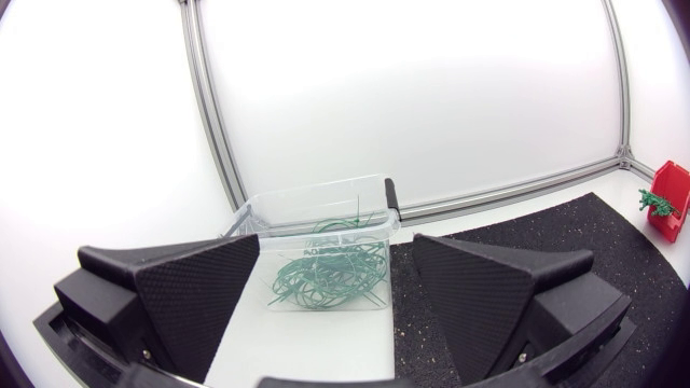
### If you measured from the camera, how much farther would the point at column 438, row 215 be than the point at column 294, row 282 (centimetres)?
19.9

### Looking from the camera, how much further away is the point at column 317, row 153 than the point at column 390, row 30 (centimetres)?
12.3

### need distance the point at column 190, row 125 to the point at column 390, row 30
(in centimetres)
50.4

### Of the point at column 451, row 262 and the point at column 190, row 125, which has the smaller depth?
point at column 451, row 262

### Find the distance between the point at column 319, row 99 and the camera. (in centimetres)
54.0

### Find the real distance, not the image one, between the point at column 319, row 99 and the point at column 451, row 262. (in centimetres)
52.1

### Give an estimate of the distance between the point at column 438, row 215 and the point at column 294, row 282. (in centimetres)
37.9

